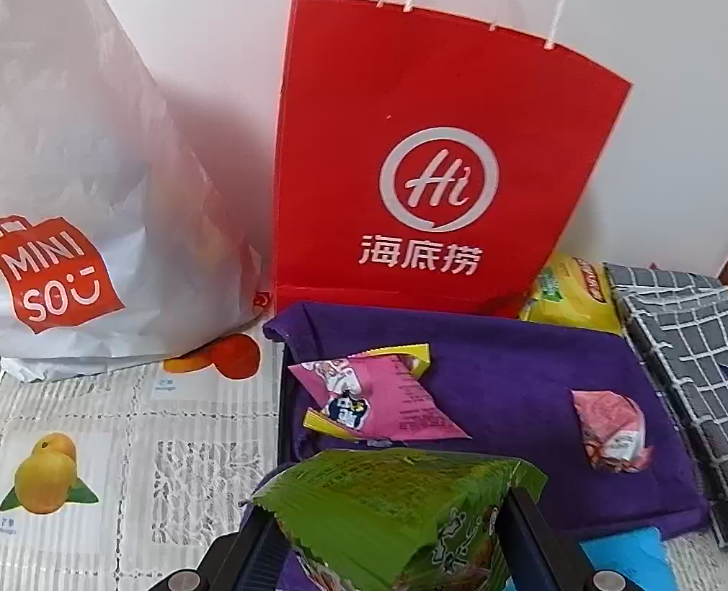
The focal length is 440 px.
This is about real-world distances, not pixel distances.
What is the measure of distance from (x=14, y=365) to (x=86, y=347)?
8.9 cm

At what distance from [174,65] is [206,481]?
1.100 ft

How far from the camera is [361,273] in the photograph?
352mm

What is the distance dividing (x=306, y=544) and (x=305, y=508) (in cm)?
1.0

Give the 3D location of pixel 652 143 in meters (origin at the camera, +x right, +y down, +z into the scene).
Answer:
(0.328, -0.198, 0.421)

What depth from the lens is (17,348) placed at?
27.1 centimetres

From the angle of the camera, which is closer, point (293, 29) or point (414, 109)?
point (293, 29)

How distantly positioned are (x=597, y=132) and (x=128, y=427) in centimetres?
40.0

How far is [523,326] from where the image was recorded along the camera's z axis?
15.12 inches

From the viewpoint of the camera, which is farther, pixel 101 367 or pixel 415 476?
pixel 101 367

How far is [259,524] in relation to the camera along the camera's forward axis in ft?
0.278

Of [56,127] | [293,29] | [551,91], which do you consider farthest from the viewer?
[551,91]

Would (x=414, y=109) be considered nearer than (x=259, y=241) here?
Yes

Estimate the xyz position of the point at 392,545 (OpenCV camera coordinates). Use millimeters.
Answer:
(5, 44, 70)

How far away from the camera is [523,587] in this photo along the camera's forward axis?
73 mm

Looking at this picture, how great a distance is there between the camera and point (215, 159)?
38.3cm

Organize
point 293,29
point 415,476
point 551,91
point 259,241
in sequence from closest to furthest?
point 415,476, point 293,29, point 551,91, point 259,241

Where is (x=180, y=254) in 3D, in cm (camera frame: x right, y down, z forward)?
(-12.3, -3.2, 28.1)

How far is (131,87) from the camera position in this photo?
213 millimetres

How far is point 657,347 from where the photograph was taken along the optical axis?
36.0cm

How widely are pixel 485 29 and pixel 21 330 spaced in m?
0.374

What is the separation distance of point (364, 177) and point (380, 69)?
78mm

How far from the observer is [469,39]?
0.235m
